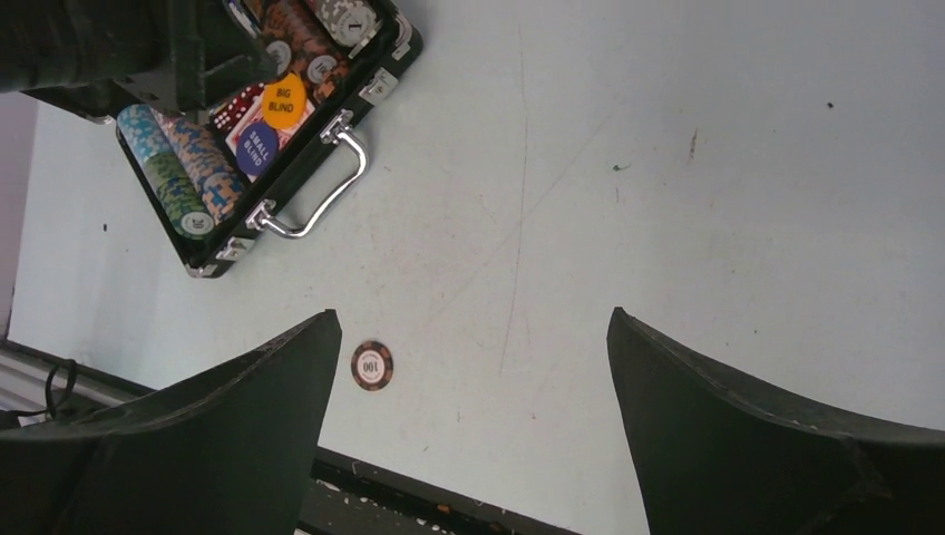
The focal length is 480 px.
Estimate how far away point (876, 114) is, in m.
0.27
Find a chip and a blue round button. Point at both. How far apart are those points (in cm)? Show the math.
Chip: pixel (372, 361), depth ≈ 39.3 cm
Blue round button: pixel (257, 149), depth ≈ 41.8 cm
Offset in the image plane ≈ 20.9 cm
Depth offset = 41.8 - 39.3 = 2.5 cm
Distance = √(offset in the image plane² + depth offset²) = √(20.9² + 2.5²) = 21.0 cm
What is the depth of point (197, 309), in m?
0.48
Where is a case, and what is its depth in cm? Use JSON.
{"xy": [382, 60], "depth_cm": 36.5}
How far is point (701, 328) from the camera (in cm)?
30.1
